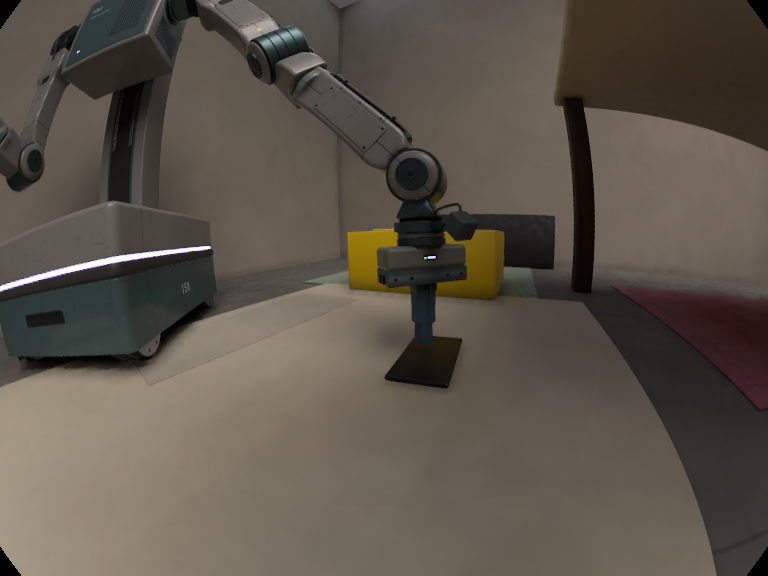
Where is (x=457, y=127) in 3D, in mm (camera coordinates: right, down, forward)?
(481, -1050, 1575)

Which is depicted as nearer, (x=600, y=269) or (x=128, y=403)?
(x=128, y=403)

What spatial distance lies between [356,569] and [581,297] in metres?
0.86

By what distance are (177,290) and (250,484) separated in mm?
472

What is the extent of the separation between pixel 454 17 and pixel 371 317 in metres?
2.28

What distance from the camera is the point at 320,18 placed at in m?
1.53

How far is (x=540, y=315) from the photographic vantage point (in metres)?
0.54

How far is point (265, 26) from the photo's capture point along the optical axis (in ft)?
1.06

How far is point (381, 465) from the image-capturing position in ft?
0.63

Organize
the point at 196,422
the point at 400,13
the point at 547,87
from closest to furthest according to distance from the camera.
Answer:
the point at 196,422 → the point at 547,87 → the point at 400,13

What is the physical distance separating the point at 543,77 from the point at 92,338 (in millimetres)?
2264

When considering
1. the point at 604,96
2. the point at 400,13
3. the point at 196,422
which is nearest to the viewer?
the point at 196,422

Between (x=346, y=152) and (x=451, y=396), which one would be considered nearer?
(x=451, y=396)

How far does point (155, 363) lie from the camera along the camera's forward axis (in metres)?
0.33

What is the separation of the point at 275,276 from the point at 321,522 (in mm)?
1276

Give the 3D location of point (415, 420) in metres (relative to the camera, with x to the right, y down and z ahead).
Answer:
(0.031, 0.129, 0.249)

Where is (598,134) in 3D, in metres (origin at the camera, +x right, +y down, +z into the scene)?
(1.304, -0.933, 1.159)

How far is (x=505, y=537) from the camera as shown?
4.41 inches

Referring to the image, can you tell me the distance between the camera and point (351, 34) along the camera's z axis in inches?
68.02

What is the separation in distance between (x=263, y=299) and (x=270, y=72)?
643 mm

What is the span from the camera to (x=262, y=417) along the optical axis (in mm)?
248

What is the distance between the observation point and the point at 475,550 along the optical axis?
0.11m

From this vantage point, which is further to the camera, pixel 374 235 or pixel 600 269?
pixel 600 269
